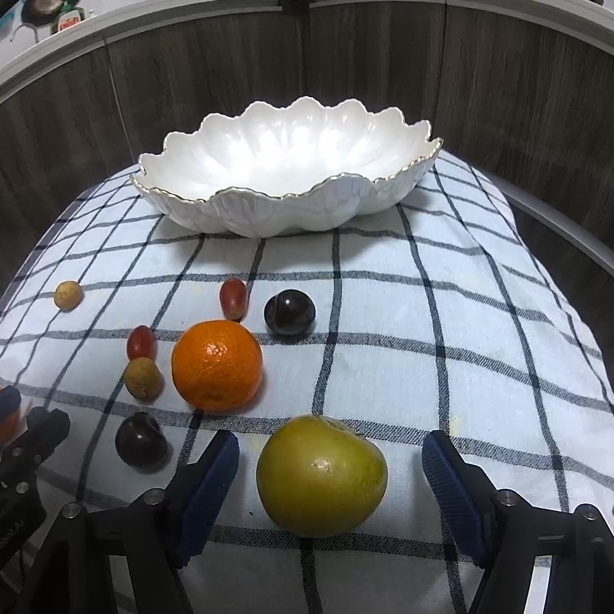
(1) Give me the width of the small dark fruit seen at (290, 311), please. No need to be exact.
Solution: 3 cm.
(2) The small dark fruit seen at (290, 311) or the yellow-green fruit seen at (321, 478), which one's closer?
Solution: The yellow-green fruit.
(3) Between the white scalloped bowl and the checked cloth, what's closest to the camera?
Solution: The checked cloth.
